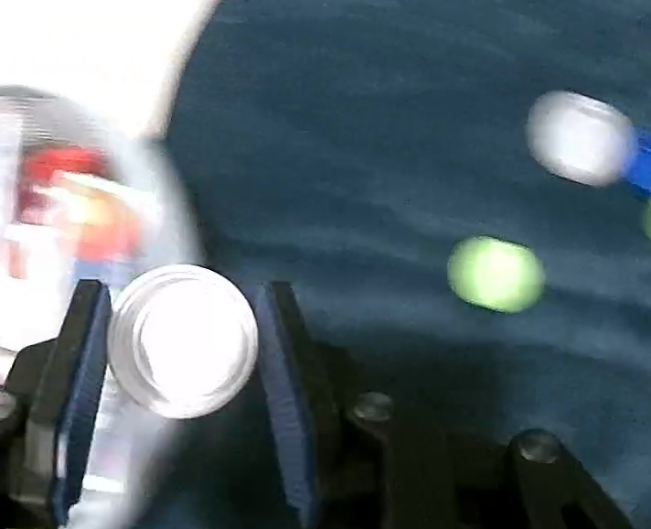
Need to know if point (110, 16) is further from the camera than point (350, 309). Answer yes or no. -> yes
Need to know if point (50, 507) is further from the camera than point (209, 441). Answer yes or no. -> no
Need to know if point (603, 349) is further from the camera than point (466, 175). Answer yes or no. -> no
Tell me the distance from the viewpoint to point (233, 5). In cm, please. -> From where the picture was taken, point (233, 5) is about 31.9 centimeters away.
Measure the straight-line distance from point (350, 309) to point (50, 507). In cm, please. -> The estimated distance from point (50, 507) to point (350, 309) is 21.0 centimeters.
